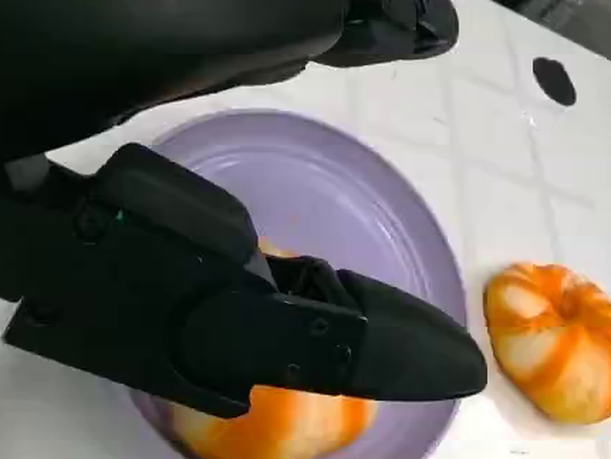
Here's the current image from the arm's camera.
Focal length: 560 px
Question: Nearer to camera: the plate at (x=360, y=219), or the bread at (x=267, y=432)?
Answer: The bread.

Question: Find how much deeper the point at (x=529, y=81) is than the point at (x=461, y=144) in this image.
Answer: About 8.4 centimetres.

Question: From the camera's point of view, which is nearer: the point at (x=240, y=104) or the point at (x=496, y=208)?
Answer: The point at (x=240, y=104).

